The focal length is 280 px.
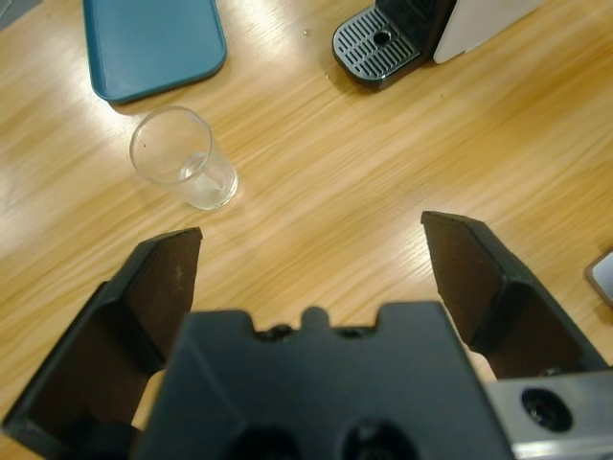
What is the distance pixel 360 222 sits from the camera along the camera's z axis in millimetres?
310

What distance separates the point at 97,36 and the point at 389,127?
39.5cm

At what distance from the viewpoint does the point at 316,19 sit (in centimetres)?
35.0

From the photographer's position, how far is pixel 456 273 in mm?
95

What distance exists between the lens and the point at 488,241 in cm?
8.4

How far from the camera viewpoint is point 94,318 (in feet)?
0.222

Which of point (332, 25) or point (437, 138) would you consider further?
point (332, 25)

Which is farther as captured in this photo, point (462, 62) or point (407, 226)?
point (462, 62)

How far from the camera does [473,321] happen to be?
85 millimetres

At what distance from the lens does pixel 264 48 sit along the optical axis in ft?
1.140

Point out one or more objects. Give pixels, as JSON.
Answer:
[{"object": "glass", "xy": [185, 158]}]

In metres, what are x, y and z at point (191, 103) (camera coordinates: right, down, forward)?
(-0.146, -0.175, 0.341)

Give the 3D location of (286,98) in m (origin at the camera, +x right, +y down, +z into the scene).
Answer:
(-0.031, -0.178, 0.336)

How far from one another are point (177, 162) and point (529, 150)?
1.288 feet

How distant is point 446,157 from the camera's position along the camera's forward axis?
31.6 cm

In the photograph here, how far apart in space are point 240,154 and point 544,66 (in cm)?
37.2

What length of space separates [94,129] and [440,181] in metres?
0.412
